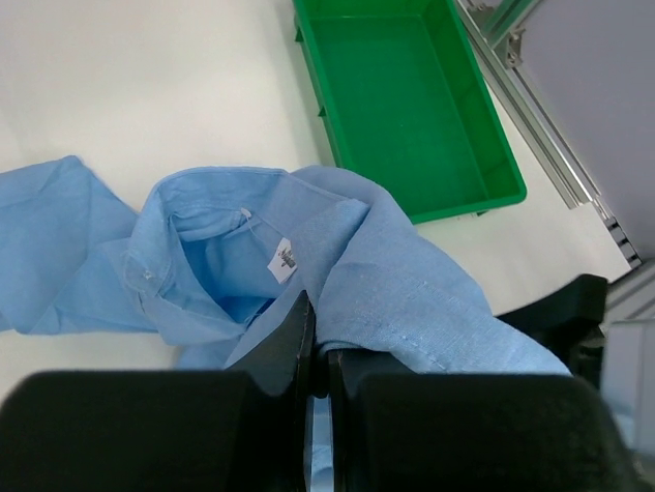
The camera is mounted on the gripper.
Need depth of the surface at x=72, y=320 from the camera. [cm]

42.0cm

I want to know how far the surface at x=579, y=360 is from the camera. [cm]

18.7cm

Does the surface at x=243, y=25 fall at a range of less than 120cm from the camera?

Yep

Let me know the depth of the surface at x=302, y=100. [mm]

563mm

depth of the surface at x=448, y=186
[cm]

57.9cm

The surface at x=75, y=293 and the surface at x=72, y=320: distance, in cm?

2.8cm

